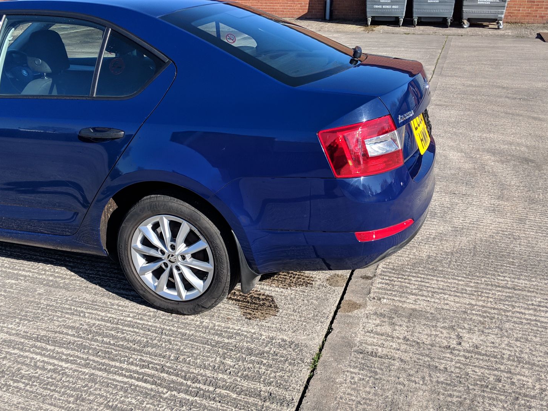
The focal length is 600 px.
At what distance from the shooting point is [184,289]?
125 inches

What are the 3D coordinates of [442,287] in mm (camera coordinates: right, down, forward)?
(957, 469, 3450)

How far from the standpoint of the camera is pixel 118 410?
255 centimetres

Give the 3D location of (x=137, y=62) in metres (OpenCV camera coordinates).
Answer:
(-0.70, -0.73, 3.03)

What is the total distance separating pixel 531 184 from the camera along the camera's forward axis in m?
5.00

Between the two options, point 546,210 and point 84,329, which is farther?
point 546,210

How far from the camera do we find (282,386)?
105 inches

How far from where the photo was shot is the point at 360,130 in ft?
8.79

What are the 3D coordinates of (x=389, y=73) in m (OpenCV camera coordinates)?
(0.61, -0.69, 3.18)

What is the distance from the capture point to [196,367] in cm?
281

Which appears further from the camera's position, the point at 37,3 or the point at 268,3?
the point at 268,3

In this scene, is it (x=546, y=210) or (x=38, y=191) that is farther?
(x=546, y=210)

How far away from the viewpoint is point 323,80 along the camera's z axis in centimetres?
294

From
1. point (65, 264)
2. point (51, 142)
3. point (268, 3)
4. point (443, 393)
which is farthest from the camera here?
point (268, 3)

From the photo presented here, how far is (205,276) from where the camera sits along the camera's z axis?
314cm

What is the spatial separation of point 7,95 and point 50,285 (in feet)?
3.74

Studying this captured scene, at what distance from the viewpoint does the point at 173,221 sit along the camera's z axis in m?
3.04

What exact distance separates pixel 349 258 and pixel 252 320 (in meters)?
0.67

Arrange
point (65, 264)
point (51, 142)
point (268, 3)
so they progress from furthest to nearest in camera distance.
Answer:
1. point (268, 3)
2. point (65, 264)
3. point (51, 142)

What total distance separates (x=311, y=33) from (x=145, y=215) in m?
1.72

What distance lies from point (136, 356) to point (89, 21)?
1.77m

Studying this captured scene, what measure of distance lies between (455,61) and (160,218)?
907 cm

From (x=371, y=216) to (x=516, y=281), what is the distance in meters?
1.26
